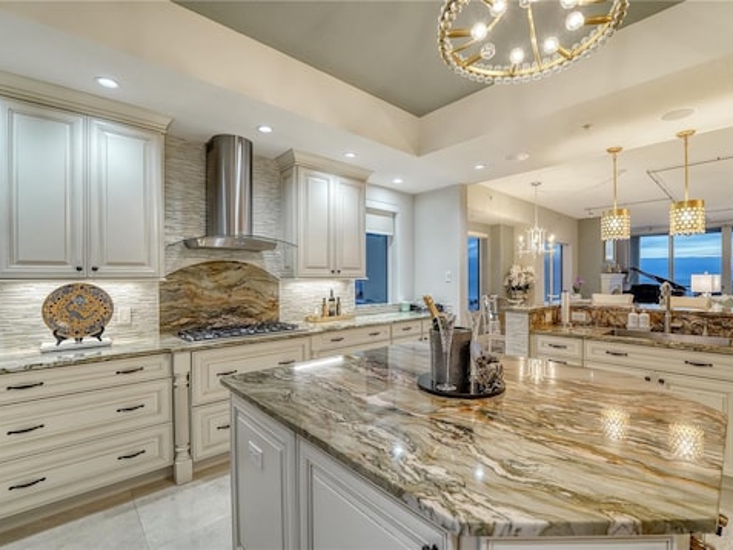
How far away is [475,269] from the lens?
7240 mm

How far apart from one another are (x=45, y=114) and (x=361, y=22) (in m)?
2.02

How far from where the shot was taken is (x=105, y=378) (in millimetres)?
2347

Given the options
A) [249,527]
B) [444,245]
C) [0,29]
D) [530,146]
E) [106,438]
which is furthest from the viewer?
[444,245]

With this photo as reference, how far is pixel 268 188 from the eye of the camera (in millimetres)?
3637

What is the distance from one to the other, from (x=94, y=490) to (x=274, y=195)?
262 centimetres

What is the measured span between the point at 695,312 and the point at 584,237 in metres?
7.22

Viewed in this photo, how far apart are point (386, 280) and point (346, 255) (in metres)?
1.25

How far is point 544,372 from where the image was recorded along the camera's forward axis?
65.2 inches

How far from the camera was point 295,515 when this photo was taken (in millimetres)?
1241

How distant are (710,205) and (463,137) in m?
6.82

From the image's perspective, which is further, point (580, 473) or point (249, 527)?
point (249, 527)

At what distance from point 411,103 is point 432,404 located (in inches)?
107

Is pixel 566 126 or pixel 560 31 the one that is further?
pixel 566 126

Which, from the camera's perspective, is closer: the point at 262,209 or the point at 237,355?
the point at 237,355

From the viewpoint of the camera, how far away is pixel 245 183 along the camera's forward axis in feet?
10.5

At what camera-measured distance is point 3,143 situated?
2253mm

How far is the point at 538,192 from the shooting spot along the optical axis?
592cm

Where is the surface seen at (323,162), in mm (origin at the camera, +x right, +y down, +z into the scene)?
(-400, -1117, 3591)

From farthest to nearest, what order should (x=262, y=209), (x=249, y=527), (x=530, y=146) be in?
(x=262, y=209) → (x=530, y=146) → (x=249, y=527)

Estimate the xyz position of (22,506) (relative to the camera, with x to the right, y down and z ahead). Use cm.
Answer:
(-188, 128, 216)

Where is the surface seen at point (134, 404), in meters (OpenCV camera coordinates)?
(-1.47, 0.83, 2.45)

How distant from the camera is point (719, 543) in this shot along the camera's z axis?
1762 millimetres
